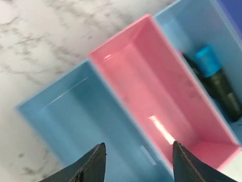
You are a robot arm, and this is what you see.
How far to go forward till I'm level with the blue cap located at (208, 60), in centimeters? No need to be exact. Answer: Close to 15 cm.
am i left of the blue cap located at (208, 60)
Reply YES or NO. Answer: YES.
